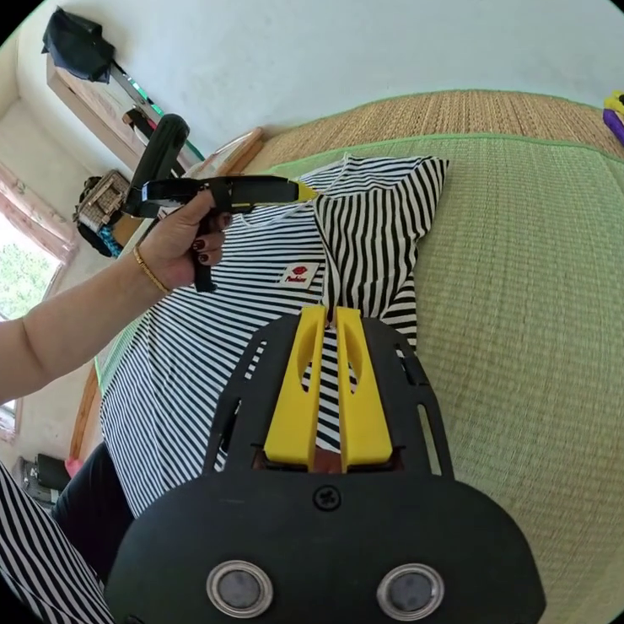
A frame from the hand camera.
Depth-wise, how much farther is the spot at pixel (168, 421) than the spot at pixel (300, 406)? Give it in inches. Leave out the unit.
9.3
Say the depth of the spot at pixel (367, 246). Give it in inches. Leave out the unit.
10.0
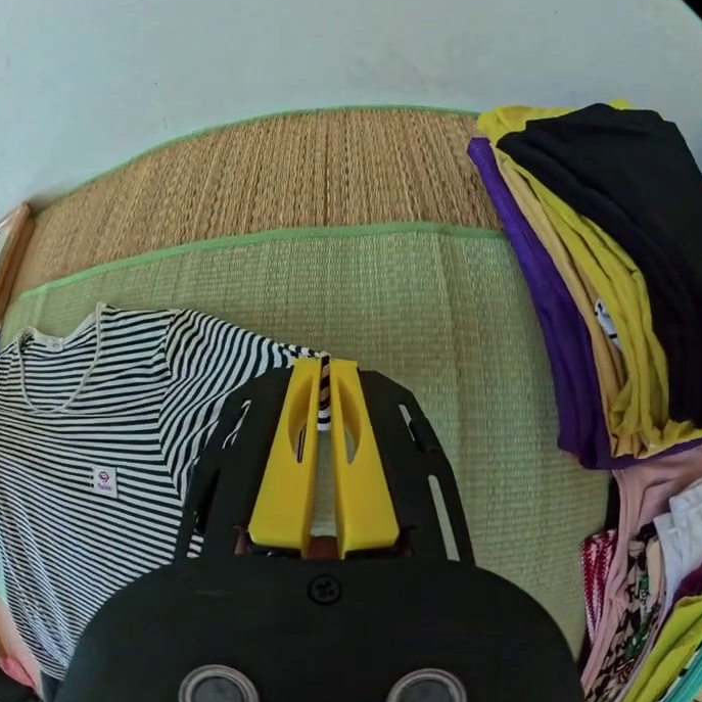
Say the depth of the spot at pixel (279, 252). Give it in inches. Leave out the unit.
12.9
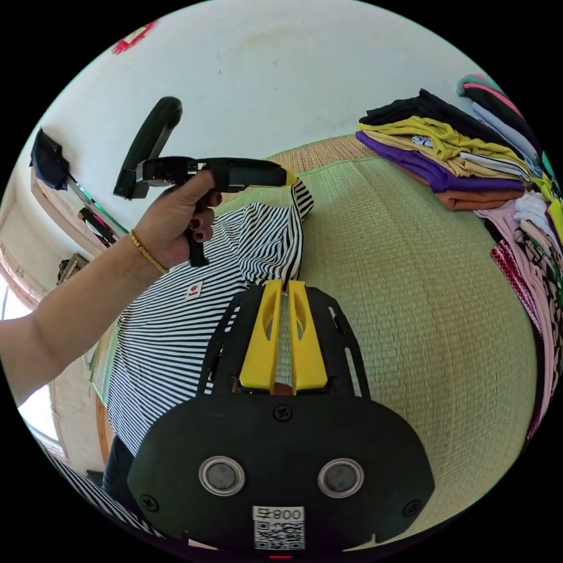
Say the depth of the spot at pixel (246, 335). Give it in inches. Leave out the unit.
3.0
